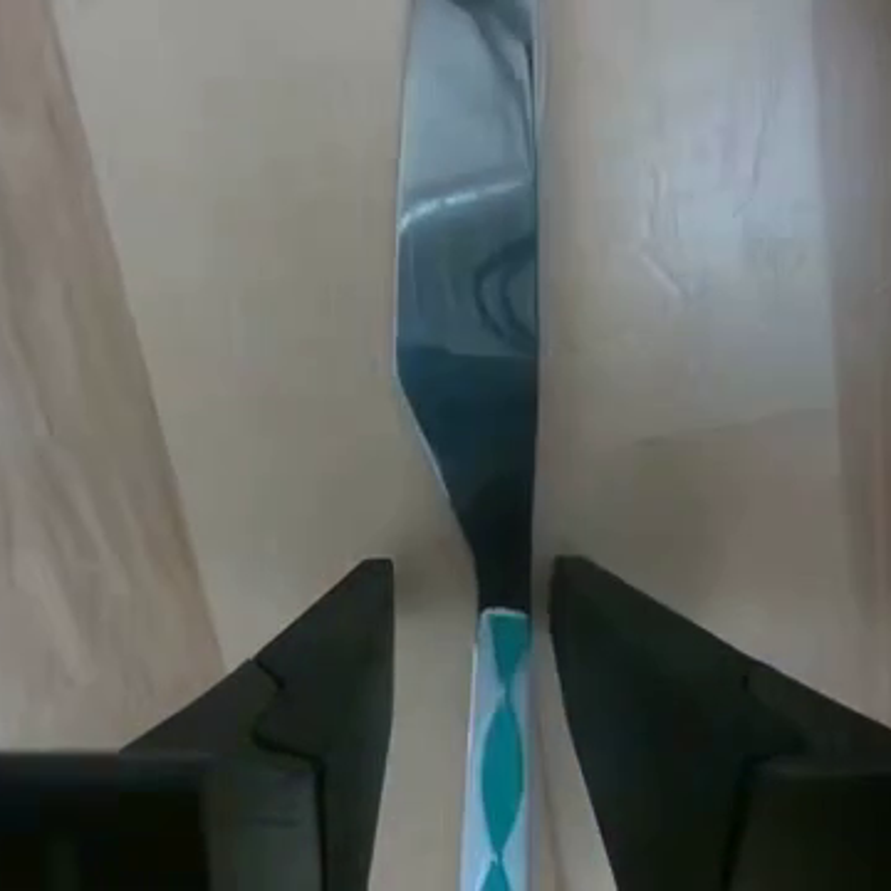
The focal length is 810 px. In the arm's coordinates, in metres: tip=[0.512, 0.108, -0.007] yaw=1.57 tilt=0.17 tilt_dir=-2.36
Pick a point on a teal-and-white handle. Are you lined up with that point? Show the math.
Teal-and-white handle: at (498, 827)
Going straight down, the gripper lands at: (476, 585)
Gap right in the picture ≈ 0.004 m
Gap up in the picture ≈ -0.035 m
Picture right, in the arm's axes = (cos(yaw), sin(yaw)) = (cos(1.57), sin(1.57)) = (0.001, 1.000)
Picture up, in the arm's axes = (-sin(yaw), cos(yaw)) = (-1.000, 0.001)
Move = gap right * picture right + gap up * picture up = 0.004 * (0.001, 1.000) + (-0.035) * (-1.000, 0.001) = (0.035, 0.004) m
Target = tip + move = (0.512, 0.108) + (0.035, 0.004) = (0.547, 0.112) m
Length of the move = sqrt(0.035^2 + 0.004^2) = 0.035 m
Lined up (within 0.02 m)? 0.035 >= 0.02, so no
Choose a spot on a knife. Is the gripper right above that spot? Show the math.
Knife: at (471, 95)
Going straight down, the gripper lands at: (476, 585)
Gap right in the picture ≈ -0.002 m
Gap up in the picture ≈ 0.062 m
Picture right, in the arm's axes = (cos(yaw), sin(yaw)) = (cos(1.57), sin(1.57)) = (0.001, 1.000)
Picture up, in the arm's axes = (-sin(yaw), cos(yaw)) = (-1.000, 0.001)
Move = gap right * picture right + gap up * picture up = -0.002 * (0.001, 1.000) + 0.062 * (-1.000, 0.001) = (-0.062, -0.002) m
Target = tip + move = (0.512, 0.108) + (-0.062, -0.002) = (0.450, 0.106) m
Length of the move = sqrt((-0.062)^2 + (-0.002)^2) = 0.062 m
Lined up (within 0.02 m)? 0.062 >= 0.02, so no
